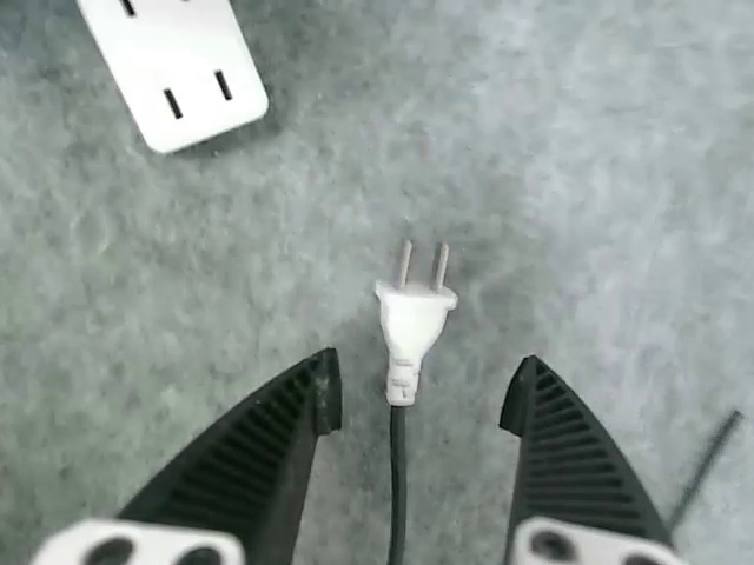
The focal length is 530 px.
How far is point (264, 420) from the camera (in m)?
0.10
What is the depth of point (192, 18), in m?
0.12
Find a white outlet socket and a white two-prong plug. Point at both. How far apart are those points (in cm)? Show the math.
White outlet socket: pixel (177, 70), depth ~ 11.8 cm
White two-prong plug: pixel (414, 317), depth ~ 13.8 cm
Difference across the image ~ 7.7 cm
Depth difference = 13.8 - 11.8 = 2.0 cm
Total distance = sqrt(difference across the image**2 + depth difference**2) = sqrt(7.7**2 + 2.0**2) = 8.0 cm
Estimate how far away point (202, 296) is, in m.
0.15
